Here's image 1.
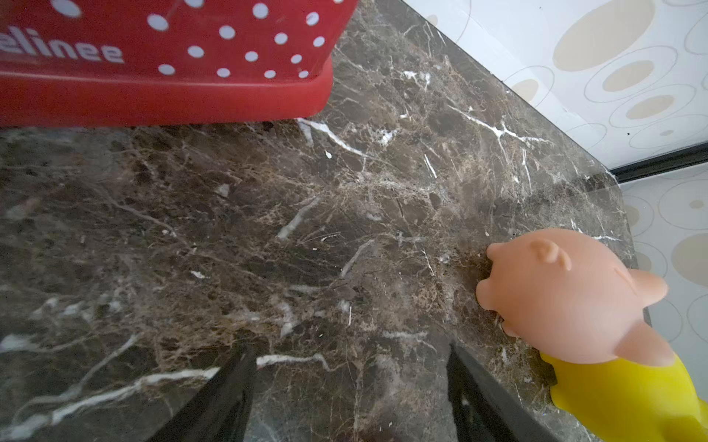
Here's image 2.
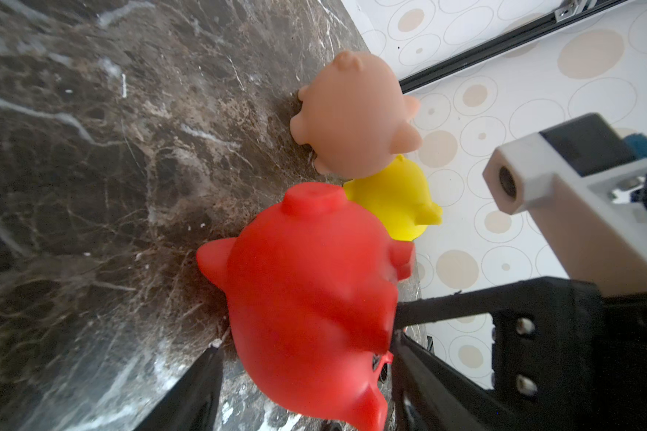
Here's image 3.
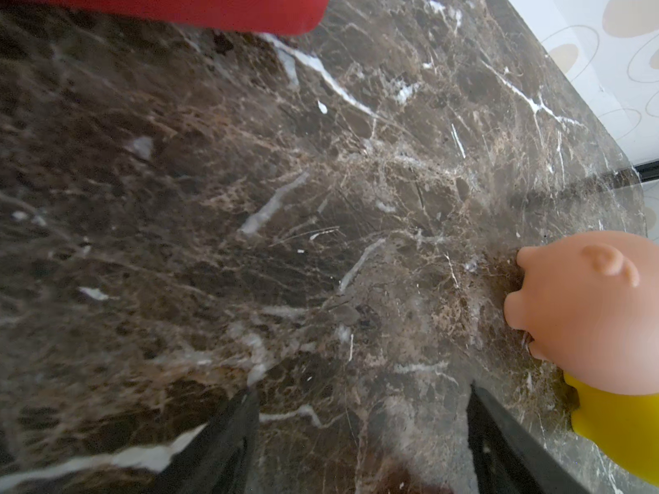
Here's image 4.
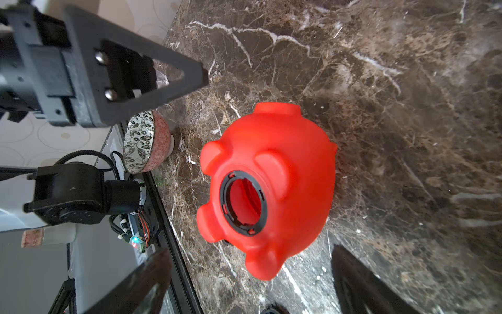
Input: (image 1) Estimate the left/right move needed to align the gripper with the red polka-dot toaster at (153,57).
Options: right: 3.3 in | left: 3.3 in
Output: left: 3.3 in
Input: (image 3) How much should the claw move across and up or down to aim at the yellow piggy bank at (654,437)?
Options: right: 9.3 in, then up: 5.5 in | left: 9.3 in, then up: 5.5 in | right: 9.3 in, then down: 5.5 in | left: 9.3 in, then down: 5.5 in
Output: right: 9.3 in, then down: 5.5 in
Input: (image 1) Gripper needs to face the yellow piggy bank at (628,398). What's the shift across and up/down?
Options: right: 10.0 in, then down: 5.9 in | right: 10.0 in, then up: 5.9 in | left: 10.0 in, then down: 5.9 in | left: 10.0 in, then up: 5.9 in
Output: right: 10.0 in, then down: 5.9 in
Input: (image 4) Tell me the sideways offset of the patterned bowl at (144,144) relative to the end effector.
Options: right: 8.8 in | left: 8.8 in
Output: left: 8.8 in
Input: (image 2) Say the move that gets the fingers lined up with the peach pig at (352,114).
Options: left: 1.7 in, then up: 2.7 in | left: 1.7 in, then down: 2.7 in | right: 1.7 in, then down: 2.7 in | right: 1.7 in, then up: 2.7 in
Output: right: 1.7 in, then up: 2.7 in
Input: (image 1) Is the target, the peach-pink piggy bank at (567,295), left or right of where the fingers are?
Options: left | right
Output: right
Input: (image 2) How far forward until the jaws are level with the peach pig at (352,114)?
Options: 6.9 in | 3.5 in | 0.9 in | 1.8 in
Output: 6.9 in
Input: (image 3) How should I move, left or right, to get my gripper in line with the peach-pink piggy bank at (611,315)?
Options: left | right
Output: right
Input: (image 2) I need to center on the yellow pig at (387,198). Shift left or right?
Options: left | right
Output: right
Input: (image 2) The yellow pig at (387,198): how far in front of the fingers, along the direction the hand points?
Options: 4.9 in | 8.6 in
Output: 8.6 in
